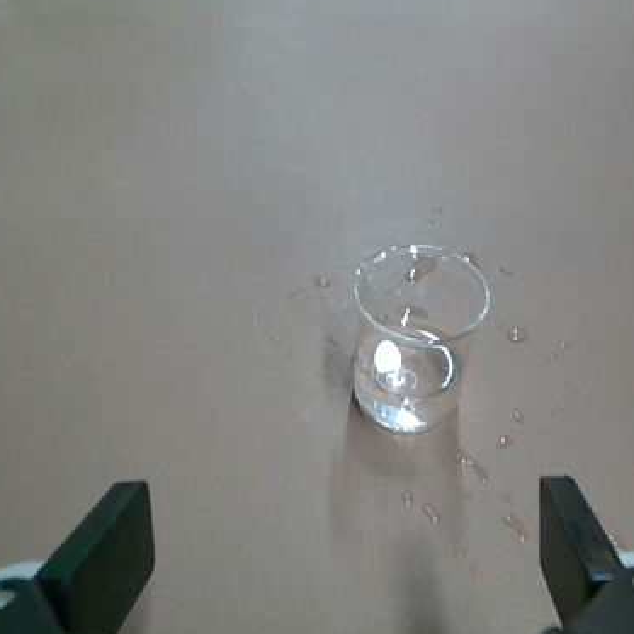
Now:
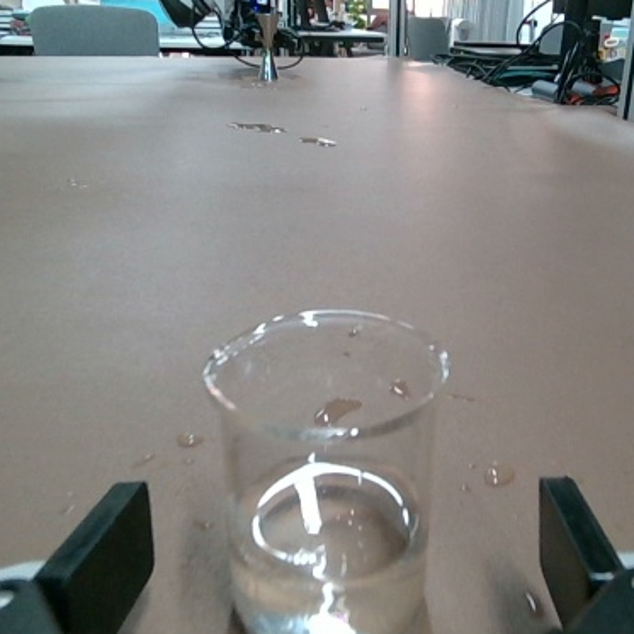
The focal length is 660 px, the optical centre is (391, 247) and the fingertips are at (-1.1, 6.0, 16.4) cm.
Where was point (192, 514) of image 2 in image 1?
[327, 334]
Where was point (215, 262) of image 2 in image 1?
[331, 116]
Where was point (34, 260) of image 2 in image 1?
[190, 100]
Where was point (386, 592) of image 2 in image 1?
[436, 402]
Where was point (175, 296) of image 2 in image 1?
[301, 151]
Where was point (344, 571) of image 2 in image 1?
[414, 388]
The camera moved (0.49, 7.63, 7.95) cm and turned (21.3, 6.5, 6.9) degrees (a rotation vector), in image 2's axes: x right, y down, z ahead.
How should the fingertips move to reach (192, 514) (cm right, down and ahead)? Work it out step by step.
Same point in image 1: (327, 334)
Lens distortion: small
Corrected for the turn = (327, 334) rotated by (-21.3, -6.5, -6.9) degrees = (265, 628)
Shift in y = 628 − 514 = 114 px
Pixels from centre = 628 − 247 = 381 px
Depth = (focal length × move down − pixels from centre × move ahead) ÷ shift = (660 × 7.63 − 381 × 7.95) ÷ 114 = (5035.8 − 3028.95) ÷ 114 = 2006.85 ÷ 114 = 17.6 cm
Right of the camera = (x − centre x) × depth ÷ focal length = (192 − 391) × 17.6 ÷ 660 = -5.3 cm
Down from the camera = (y − centre y) × depth ÷ focal length = (514 − 247) × 17.6 ÷ 660 = 7.1 cm
From the fingertips = (right, down, depth) − fingertips = (-5.3, 7.1, 17.6) − (-1.1, 6.0, 16.4) = (-4.2, 1.1, 1.2) cm
Would closing now pinch that exact spot? maybe
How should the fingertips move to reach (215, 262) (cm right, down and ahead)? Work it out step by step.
Same point in image 1: (331, 116)
Lens distortion: small
Corrected for the turn = (331, 116) rotated by (-21.3, -6.5, -6.9) degrees = (253, 377)
Shift in y = 377 − 262 = 115 px
Pixels from centre = 377 − 247 = 130 px
Depth = (focal length × move down − pixels from centre × move ahead) ÷ shift = (660 × 7.63 − 130 × 7.95) ÷ 115 = (5035.8 − 1033.5) ÷ 115 = 4002.3 ÷ 115 = 34.8 cm
Right of the camera = (x − centre x) × depth ÷ focal length = (215 − 391) × 34.8 ÷ 660 = -9.3 cm
Down from the camera = (y − centre y) × depth ÷ focal length = (262 − 247) × 34.8 ÷ 660 = 0.8 cm
From the fingertips = (right, down, depth) − fingertips = (-9.3, 0.8, 34.8) − (-1.1, 6.0, 16.4) = (-8.2, -5.2, 18.4) cm
Would closing now pinch that exact spot? no
